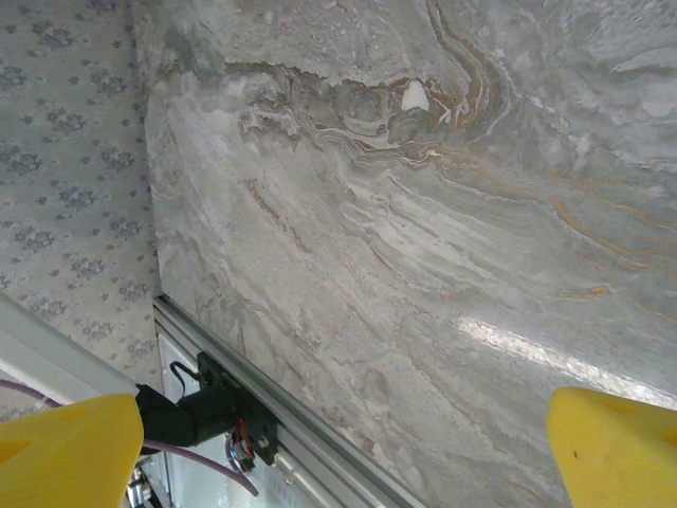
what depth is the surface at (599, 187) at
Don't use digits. One hundred eighty-nine millimetres
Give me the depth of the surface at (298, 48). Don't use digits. Three hundred twenty-nine millimetres
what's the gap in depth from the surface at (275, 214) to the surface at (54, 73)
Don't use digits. One hundred ninety-one millimetres
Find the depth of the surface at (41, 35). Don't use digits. Five hundred seventy-one millimetres
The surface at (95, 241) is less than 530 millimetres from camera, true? No
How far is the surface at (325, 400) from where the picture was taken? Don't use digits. Three hundred ninety-one millimetres
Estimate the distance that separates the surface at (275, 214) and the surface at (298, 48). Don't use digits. One hundred forty-seven millimetres
